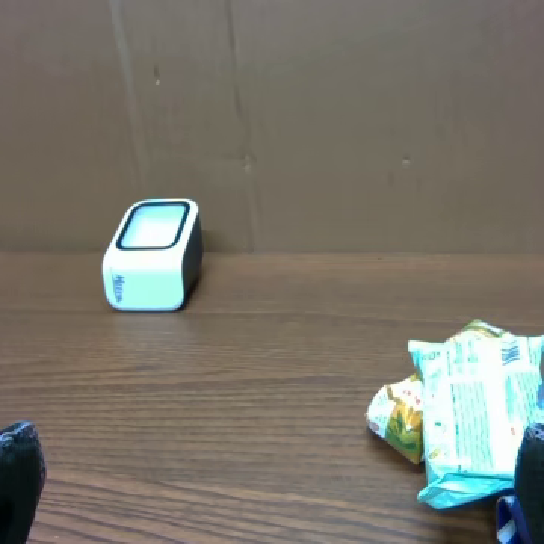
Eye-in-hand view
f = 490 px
remaining end effector advance to the teal packet	14.2 cm.
the teal packet left or right of hand	Right.
